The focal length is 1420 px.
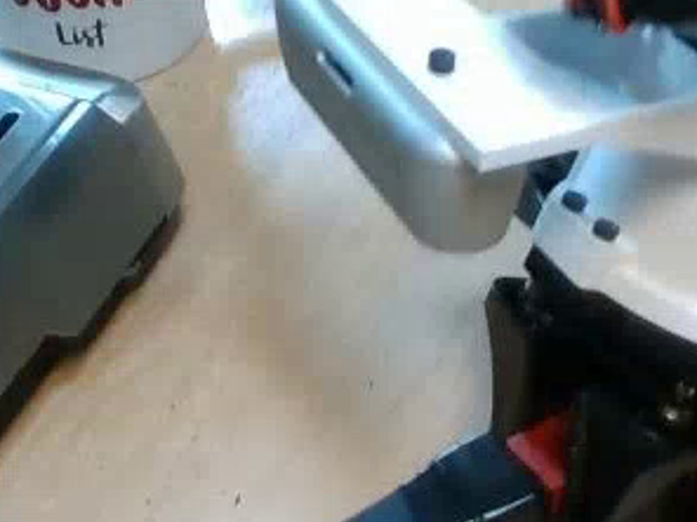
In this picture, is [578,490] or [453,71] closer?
[453,71]

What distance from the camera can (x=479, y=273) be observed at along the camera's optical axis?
44.7 centimetres

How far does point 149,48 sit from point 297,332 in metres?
0.144

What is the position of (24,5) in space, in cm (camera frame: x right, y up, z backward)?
(-11.3, 8.9, -50.4)

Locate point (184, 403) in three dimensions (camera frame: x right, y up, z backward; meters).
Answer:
(-0.048, -0.041, -0.413)

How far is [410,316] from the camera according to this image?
0.435m

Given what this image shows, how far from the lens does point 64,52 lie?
0.515m

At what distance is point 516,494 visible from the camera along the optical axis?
0.323 metres

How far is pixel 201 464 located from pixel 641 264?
159 millimetres

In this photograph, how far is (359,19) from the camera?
0.926 feet

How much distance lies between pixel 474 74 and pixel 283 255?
7.82 inches

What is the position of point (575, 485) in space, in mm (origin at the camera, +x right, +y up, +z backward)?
(51, -50, -317)

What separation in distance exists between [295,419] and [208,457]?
2.7 cm

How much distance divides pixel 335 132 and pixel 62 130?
138 millimetres

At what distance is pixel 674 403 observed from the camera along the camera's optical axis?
11.71 inches

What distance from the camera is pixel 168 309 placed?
442 millimetres

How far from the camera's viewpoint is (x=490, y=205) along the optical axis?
0.265 m

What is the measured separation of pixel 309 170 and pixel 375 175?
202mm

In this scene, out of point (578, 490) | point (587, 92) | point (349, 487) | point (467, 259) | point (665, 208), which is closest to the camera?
point (587, 92)

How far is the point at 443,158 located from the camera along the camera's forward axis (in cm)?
25.7

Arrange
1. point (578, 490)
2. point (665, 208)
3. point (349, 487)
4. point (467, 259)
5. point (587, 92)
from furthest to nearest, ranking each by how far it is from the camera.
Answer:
point (467, 259) > point (349, 487) > point (578, 490) > point (665, 208) > point (587, 92)

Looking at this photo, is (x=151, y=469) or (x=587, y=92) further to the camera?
(x=151, y=469)
